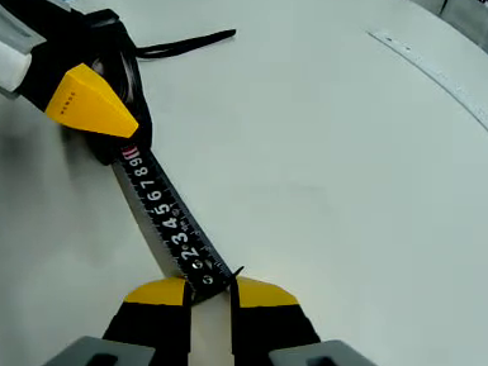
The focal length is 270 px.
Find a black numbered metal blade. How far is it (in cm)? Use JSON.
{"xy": [179, 234], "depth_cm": 12.8}
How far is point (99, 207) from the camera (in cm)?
15.0
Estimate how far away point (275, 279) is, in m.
0.12
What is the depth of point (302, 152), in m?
0.18
